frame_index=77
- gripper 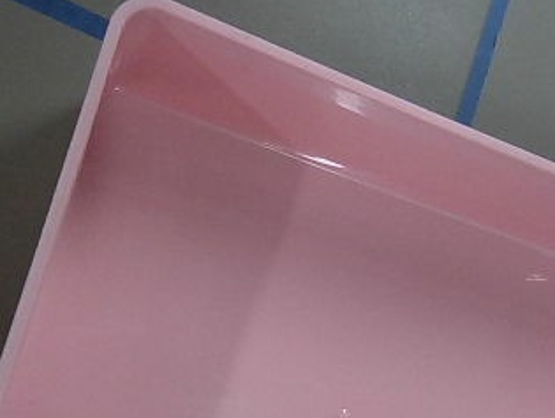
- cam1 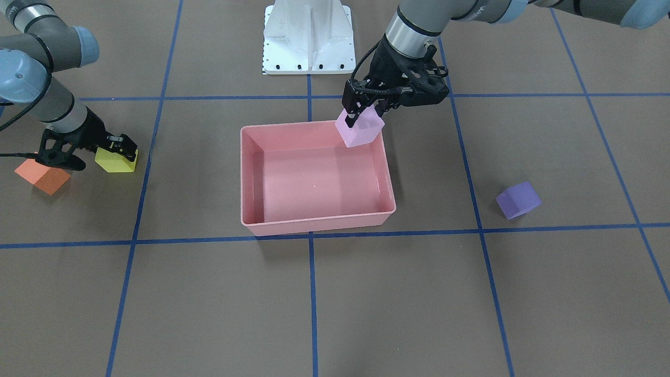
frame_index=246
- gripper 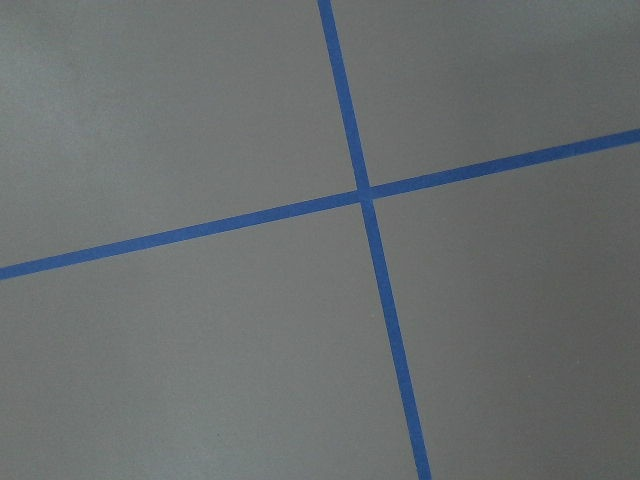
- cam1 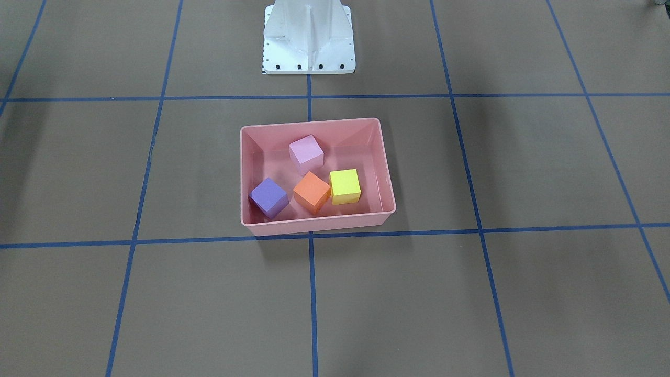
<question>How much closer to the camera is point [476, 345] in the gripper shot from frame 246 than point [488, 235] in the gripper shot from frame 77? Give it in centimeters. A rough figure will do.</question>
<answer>6 cm</answer>
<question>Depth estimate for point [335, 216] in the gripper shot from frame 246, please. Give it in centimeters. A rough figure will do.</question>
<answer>37 cm</answer>
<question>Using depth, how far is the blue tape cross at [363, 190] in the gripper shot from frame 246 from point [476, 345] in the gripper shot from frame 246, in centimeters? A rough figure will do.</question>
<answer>15 cm</answer>
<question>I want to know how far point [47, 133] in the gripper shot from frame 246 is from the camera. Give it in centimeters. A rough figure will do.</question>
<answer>38 cm</answer>
